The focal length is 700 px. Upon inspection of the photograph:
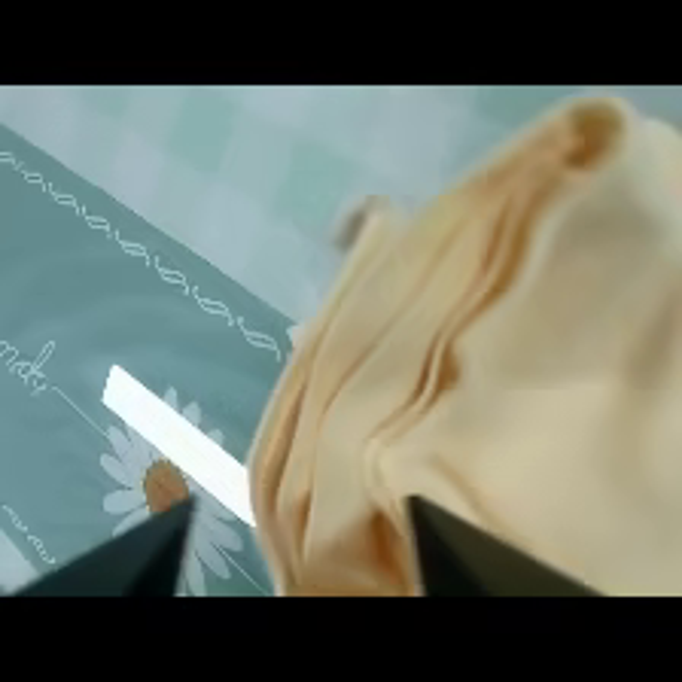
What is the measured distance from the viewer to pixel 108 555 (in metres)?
0.15

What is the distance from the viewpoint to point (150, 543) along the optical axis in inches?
6.24

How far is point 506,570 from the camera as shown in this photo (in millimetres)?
143

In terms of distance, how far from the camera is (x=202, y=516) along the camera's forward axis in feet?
1.40

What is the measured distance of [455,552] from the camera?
15.7cm

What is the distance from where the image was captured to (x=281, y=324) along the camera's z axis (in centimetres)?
37.2

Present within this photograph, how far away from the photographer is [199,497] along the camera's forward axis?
426 millimetres
